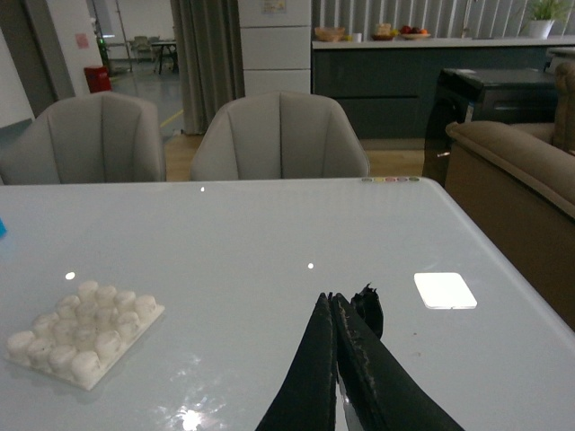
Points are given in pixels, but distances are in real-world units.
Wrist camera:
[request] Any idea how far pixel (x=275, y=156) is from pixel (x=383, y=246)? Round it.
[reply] 0.50 meters
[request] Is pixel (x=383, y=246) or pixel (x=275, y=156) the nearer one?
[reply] pixel (x=383, y=246)
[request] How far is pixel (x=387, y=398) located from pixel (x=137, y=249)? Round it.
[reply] 0.63 meters
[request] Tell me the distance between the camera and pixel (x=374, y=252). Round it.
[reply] 0.61 meters
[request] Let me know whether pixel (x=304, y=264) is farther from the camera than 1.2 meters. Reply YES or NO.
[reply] NO
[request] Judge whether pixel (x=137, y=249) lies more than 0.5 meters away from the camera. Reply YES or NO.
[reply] YES
